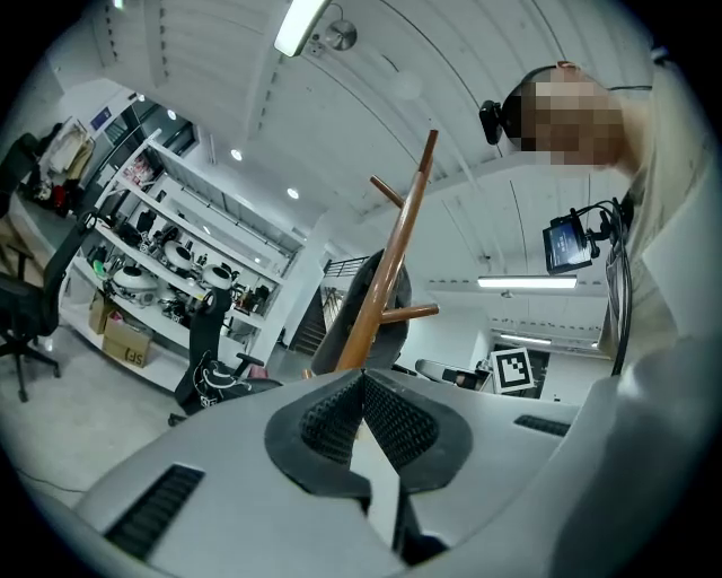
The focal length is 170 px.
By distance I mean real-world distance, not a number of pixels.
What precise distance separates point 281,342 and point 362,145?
4251 millimetres

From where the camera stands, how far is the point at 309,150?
65.32 inches

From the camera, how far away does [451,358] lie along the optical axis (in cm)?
350.6

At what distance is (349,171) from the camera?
178.7 cm

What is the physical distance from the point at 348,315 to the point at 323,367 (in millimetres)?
108

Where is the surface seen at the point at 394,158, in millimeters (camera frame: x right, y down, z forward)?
(353, -1270, 1435)

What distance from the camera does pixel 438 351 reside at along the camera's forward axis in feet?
12.448

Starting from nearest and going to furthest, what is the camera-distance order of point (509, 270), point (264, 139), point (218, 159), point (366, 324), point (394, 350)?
point (366, 324), point (394, 350), point (264, 139), point (509, 270), point (218, 159)

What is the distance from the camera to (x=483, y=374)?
223 millimetres

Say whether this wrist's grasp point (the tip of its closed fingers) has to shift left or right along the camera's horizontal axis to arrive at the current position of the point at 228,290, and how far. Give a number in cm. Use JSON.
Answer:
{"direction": "left", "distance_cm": 128.6}

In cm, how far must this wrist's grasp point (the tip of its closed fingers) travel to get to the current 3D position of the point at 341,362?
11.4

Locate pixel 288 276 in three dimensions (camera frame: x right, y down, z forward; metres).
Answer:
(-0.816, -0.131, 1.901)

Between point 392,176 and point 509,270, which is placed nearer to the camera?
point 392,176

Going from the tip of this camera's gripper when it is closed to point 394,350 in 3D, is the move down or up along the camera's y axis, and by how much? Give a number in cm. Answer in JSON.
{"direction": "down", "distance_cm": 6.2}

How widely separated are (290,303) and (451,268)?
2.587m

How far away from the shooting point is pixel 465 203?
1.530 metres

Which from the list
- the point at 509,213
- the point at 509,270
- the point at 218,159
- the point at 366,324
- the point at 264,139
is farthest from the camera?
the point at 218,159

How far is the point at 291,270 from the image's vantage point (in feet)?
6.266

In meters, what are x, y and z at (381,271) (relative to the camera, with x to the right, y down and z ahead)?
(0.034, -0.023, 0.246)

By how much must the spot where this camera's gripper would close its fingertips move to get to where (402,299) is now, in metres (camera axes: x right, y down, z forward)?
(0.070, -0.031, 0.189)

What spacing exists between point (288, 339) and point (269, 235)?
111.43 inches

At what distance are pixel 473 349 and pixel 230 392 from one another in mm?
4222

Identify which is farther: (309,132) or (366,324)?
(309,132)

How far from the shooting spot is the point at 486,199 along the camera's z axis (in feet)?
4.462

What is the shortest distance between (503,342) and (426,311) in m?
6.835

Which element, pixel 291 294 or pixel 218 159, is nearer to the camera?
pixel 291 294

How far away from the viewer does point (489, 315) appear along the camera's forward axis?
3.704 metres
